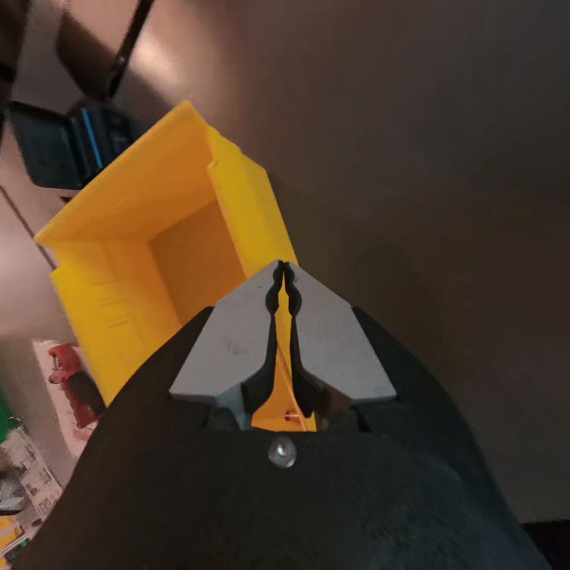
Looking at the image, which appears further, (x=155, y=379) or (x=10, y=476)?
(x=10, y=476)

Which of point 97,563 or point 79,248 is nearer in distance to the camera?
point 97,563

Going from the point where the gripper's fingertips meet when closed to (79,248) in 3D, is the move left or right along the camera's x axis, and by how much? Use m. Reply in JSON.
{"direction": "left", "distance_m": 0.208}

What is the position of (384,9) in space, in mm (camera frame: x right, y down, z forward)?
(69, -191, 166)

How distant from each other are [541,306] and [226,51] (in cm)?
32.7

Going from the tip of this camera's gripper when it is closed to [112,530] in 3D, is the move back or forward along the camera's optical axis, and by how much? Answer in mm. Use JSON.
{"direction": "back", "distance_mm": 113}

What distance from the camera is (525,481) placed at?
19.5 centimetres

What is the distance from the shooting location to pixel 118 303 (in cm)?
26.1

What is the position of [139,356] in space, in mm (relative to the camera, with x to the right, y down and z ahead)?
(-162, 80, 267)

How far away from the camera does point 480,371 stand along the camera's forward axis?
0.191 metres

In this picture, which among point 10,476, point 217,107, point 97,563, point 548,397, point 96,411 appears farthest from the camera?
point 10,476

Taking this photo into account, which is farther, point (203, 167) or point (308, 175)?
point (308, 175)

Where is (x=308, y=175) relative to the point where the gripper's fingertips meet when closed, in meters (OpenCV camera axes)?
(0.021, -0.082, 0.059)

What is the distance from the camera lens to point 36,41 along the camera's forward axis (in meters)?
0.308

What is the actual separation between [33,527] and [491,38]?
1.610 metres

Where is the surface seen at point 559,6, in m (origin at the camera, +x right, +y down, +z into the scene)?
(0.155, -0.157, 0.135)

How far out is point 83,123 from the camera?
0.232 meters

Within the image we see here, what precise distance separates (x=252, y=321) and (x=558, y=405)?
24.0 cm

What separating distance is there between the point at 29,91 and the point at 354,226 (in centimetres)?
49.0

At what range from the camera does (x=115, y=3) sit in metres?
0.250

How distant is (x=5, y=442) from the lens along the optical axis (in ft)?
2.465

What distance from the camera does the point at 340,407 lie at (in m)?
0.067

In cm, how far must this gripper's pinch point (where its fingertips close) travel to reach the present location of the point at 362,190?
10.0

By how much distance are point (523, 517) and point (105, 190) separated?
430 mm

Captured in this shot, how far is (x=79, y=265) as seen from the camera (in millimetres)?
239

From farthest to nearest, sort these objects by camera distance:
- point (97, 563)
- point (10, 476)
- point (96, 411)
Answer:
point (10, 476) > point (96, 411) > point (97, 563)

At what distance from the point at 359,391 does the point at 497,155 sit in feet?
0.629
